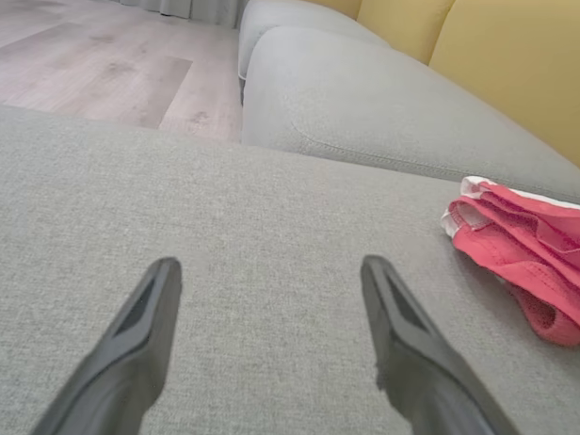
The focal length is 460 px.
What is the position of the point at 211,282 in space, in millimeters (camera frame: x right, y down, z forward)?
(-42, 35, 245)

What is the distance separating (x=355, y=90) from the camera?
2.780 feet

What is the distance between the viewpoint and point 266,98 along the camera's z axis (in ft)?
3.113

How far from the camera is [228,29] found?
11.609 ft

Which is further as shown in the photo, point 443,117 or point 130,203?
point 443,117

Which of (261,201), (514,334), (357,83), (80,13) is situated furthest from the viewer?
(80,13)

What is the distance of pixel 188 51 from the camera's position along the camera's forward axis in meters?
2.567

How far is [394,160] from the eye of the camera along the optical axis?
2.186ft

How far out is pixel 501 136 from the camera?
81.8 centimetres

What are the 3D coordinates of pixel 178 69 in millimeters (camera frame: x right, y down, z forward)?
(-530, -702, 2184)

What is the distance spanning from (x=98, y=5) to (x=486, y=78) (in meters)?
2.934

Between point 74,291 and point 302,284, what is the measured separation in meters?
0.120

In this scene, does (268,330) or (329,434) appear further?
(268,330)

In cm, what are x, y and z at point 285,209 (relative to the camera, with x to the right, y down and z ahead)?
(-0.3, -0.5, 33.4)

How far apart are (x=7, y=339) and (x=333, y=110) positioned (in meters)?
0.615

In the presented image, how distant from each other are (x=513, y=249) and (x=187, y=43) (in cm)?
276.9

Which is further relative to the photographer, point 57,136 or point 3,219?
point 57,136

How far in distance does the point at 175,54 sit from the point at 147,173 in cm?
232.2

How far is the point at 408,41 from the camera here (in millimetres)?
1927

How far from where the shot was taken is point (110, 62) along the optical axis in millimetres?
1997

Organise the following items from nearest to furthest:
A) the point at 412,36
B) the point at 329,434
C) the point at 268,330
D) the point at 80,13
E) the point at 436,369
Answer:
the point at 436,369 < the point at 329,434 < the point at 268,330 < the point at 412,36 < the point at 80,13

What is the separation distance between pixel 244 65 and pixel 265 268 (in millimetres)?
1746

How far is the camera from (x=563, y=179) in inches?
29.37
